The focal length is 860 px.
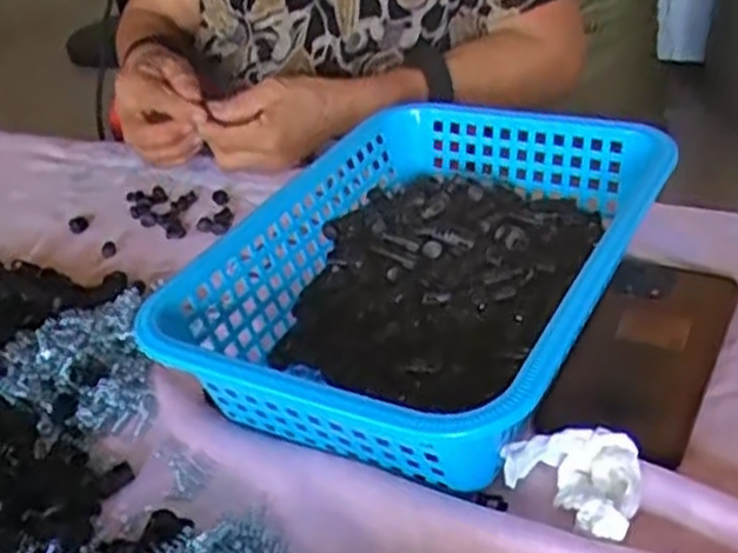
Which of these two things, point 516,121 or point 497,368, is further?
point 516,121

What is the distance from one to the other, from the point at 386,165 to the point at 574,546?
12.85 inches

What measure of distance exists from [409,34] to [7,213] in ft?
1.26

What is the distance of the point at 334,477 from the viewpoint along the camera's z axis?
429 mm

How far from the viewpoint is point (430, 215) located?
54.2 centimetres

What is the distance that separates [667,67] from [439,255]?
179.2cm

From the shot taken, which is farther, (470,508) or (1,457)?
(1,457)

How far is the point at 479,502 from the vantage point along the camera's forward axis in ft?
1.34

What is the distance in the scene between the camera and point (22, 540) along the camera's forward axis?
41.8 centimetres

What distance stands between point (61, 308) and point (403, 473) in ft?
0.89

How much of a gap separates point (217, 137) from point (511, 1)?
28.7cm

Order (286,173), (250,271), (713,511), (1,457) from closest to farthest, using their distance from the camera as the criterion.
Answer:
(713,511), (1,457), (250,271), (286,173)

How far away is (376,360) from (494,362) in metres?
0.07

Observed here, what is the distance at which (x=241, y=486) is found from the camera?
44.3 centimetres

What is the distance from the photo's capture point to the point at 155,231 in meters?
0.68

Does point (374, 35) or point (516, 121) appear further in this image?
point (374, 35)

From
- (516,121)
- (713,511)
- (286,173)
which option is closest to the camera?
(713,511)

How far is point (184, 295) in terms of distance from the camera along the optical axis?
18.69 inches

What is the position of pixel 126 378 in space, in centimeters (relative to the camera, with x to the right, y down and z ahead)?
(-14.5, 6.1, 52.2)

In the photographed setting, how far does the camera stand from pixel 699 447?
1.384ft

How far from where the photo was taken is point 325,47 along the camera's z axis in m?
0.79

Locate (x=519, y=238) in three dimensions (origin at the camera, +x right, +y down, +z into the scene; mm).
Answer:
(94, -24, 528)

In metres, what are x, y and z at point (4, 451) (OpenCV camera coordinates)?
(-0.193, 0.093, 0.464)
